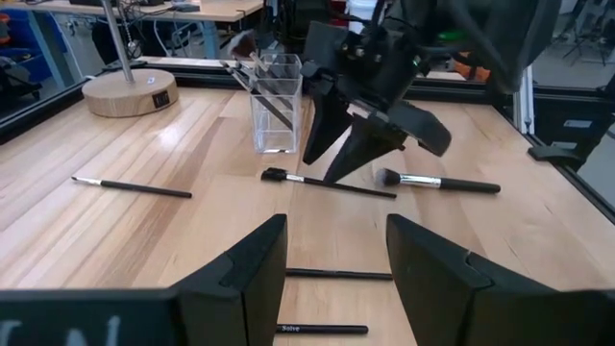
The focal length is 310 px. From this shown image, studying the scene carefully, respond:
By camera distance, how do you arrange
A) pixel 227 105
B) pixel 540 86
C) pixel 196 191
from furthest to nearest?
pixel 540 86, pixel 227 105, pixel 196 191

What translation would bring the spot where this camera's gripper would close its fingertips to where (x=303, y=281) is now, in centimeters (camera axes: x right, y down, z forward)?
(-1.6, 6.6, 14.1)

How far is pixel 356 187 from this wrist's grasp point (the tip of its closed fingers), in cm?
24.4

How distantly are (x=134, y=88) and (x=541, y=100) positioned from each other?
696 mm

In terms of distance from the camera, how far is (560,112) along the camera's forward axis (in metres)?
0.558

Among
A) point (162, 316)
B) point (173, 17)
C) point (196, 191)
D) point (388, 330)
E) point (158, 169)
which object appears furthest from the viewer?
point (173, 17)

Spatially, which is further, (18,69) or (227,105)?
(18,69)

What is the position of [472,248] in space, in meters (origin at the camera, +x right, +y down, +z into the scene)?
(0.150, 0.067, 0.286)

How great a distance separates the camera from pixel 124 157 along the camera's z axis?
387 millimetres

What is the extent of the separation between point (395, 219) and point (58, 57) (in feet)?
9.721

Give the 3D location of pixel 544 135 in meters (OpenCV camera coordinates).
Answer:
(0.441, -0.075, 0.580)

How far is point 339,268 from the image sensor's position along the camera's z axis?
0.262 metres

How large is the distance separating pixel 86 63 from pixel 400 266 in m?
3.138

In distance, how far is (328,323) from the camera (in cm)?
22.3

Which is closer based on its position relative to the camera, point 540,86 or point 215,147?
point 215,147

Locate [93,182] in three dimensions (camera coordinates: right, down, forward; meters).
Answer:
(-0.239, 0.007, 0.341)

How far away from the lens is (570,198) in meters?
0.354

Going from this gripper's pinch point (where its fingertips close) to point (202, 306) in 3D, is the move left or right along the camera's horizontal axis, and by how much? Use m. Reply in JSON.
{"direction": "left", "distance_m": 0.025}

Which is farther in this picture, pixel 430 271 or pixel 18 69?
pixel 18 69

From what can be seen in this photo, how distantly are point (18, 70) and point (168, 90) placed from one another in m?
2.855

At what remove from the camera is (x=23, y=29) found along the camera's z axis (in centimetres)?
246.3

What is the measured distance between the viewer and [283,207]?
323 mm

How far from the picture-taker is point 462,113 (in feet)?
1.754

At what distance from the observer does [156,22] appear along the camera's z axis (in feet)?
5.842

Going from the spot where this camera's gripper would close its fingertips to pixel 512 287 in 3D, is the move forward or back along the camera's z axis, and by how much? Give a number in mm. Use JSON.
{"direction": "back", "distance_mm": 51}

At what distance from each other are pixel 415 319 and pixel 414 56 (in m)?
0.229

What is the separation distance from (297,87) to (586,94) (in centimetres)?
56.3
